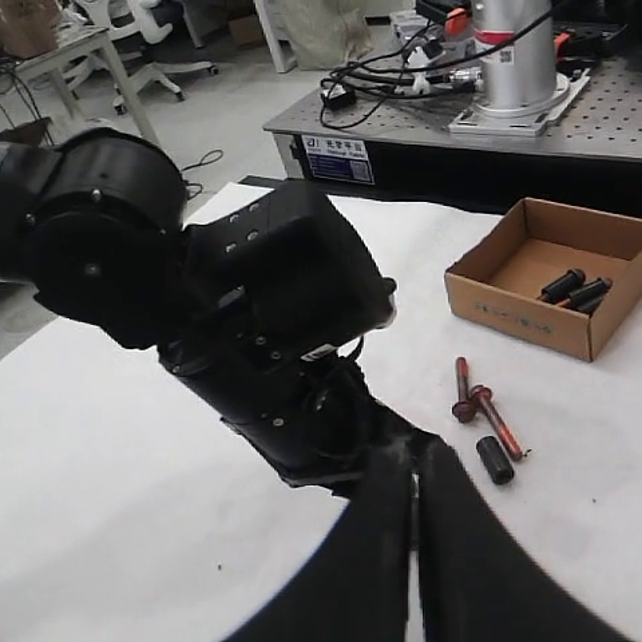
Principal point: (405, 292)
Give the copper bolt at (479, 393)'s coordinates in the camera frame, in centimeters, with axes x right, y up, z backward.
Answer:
5.8, -8.4, -53.5
